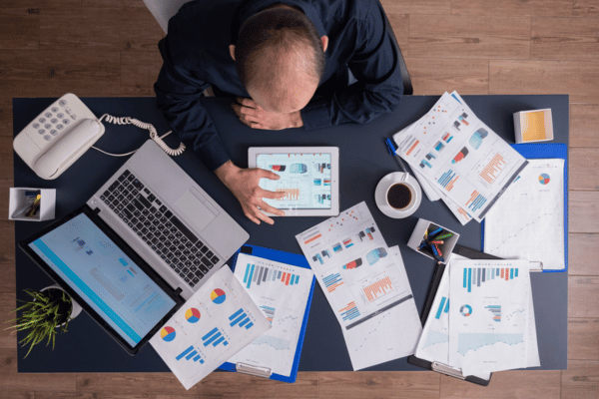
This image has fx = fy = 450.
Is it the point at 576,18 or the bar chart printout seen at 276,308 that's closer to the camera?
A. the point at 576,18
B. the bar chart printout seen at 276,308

B

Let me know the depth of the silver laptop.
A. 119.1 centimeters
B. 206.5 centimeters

A

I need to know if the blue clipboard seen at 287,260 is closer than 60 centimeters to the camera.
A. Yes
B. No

B

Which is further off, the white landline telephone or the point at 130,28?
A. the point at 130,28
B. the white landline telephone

A

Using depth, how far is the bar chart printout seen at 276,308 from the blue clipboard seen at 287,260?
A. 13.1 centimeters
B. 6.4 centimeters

A

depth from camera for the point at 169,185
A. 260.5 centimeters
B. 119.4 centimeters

B

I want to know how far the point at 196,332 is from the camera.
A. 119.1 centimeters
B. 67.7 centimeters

A

